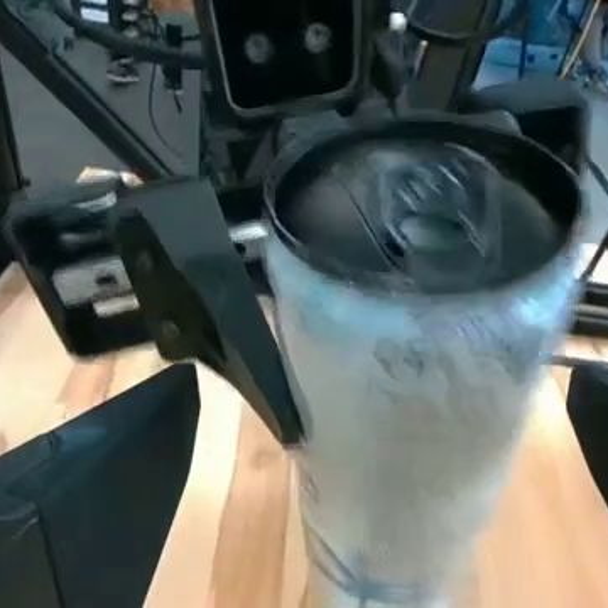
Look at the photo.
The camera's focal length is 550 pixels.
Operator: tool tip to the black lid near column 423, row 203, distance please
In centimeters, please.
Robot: 3.7cm
